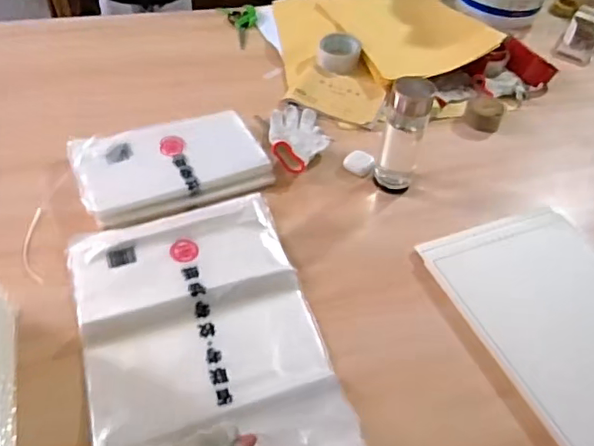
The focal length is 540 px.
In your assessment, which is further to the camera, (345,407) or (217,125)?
(217,125)

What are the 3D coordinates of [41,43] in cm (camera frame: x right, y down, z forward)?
(-52.5, -37.0, 111.4)

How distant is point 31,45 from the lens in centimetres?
109.8

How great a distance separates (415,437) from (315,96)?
0.676m

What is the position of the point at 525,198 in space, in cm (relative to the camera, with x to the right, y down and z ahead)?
(41.2, -4.5, 97.4)

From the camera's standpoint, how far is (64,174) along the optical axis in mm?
886

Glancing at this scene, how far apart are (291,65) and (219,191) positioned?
1.419 ft

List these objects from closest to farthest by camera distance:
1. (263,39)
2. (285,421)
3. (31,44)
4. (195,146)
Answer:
(285,421)
(195,146)
(31,44)
(263,39)

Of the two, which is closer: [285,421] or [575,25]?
[285,421]

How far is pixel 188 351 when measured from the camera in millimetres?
687

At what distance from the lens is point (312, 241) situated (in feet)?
2.709

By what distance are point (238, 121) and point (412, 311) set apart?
45.8 cm

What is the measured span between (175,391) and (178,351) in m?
0.052

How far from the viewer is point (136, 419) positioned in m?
0.625

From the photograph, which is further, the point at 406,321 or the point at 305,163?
the point at 305,163

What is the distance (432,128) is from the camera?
1.065 metres

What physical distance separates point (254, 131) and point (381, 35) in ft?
1.443

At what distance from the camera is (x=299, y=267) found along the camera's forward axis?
793 mm

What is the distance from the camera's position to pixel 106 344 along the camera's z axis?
680mm

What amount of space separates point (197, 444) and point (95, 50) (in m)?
0.919

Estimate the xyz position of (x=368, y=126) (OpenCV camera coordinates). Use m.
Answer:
(0.137, -0.186, 1.040)

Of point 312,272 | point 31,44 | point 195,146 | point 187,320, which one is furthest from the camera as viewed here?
point 31,44

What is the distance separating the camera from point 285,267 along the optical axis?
2.545 feet
